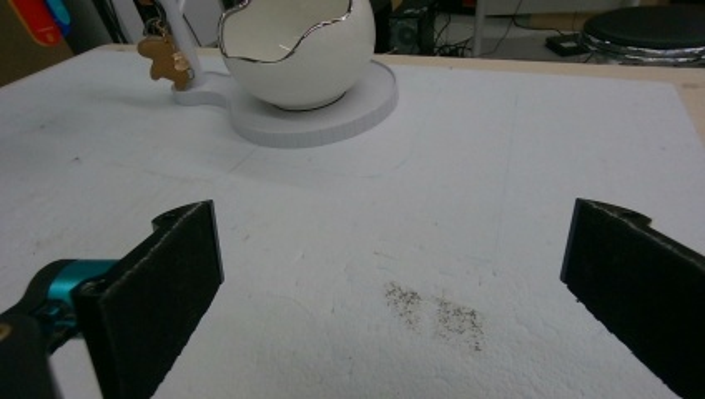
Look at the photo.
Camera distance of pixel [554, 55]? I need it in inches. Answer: 74.4 in
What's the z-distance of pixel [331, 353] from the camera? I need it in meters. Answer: 0.170 m
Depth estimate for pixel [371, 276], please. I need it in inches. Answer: 7.9 in
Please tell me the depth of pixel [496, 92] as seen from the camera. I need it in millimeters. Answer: 338 mm
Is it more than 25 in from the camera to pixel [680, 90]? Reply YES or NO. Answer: NO
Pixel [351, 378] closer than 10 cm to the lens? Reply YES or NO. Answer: NO
